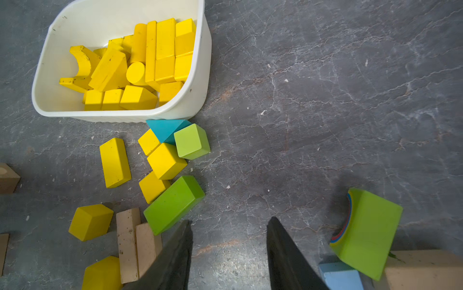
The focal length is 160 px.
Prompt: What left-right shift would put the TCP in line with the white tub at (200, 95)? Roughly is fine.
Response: left by 3 cm

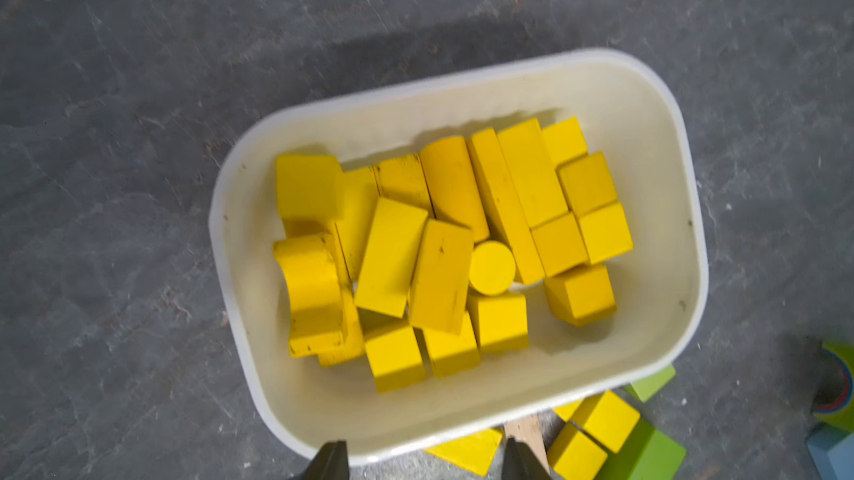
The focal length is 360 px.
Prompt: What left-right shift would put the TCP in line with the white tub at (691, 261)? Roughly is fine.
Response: right by 15 cm

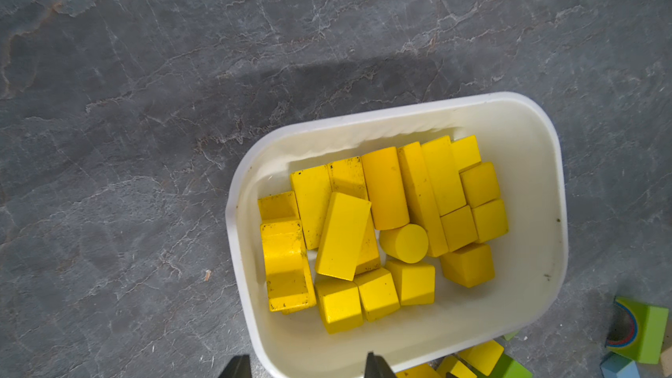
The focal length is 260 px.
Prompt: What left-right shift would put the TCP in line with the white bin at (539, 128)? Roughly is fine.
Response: right by 17 cm

